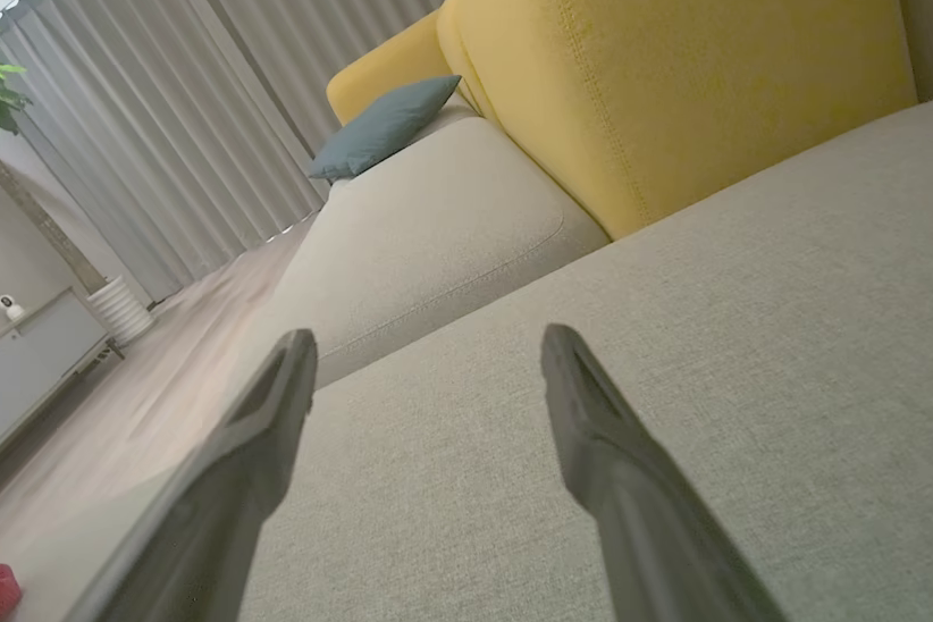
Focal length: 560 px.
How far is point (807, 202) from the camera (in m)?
0.36
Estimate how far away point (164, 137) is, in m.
3.72
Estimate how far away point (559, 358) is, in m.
0.10
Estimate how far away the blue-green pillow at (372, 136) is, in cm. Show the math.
True span ≈ 49.5 cm
Edges: (324, 177), (445, 77)
Span in pixels = √((445 − 324)² + (177 − 77)²) = 157 px
Depth = focal length × true span / span in pixels = 560 × 49.5 / 157 = 176.6 cm
